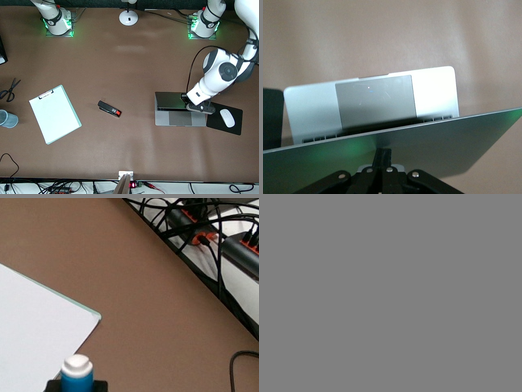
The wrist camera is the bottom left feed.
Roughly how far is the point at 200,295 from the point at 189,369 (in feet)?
0.433

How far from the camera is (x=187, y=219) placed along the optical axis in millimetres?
578

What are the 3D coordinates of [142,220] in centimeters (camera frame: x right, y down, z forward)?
(2.4, -14.8, 61.6)

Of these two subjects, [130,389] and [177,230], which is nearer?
[130,389]

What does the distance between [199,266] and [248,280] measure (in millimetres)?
81

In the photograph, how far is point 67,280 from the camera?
502 millimetres

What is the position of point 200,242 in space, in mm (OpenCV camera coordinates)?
(128, -96, 580)

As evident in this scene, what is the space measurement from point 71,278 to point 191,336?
8.19 inches

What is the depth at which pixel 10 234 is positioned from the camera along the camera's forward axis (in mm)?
571

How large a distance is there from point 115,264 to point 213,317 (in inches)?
7.08

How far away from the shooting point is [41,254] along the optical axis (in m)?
0.538

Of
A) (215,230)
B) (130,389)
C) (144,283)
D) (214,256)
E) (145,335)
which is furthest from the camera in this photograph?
(215,230)

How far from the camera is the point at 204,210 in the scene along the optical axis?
55.2cm

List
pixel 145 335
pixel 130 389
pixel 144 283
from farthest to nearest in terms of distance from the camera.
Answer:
pixel 144 283
pixel 145 335
pixel 130 389

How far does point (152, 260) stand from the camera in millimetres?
543

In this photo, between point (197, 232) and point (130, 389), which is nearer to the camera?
point (130, 389)

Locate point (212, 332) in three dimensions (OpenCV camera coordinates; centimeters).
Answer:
(11.5, 5.3, 45.2)

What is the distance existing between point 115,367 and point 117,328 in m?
0.062

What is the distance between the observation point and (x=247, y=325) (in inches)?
18.82

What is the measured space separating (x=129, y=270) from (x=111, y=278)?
35 mm

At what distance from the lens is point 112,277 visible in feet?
1.681

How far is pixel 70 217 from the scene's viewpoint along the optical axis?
0.612 meters

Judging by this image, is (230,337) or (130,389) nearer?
(130,389)
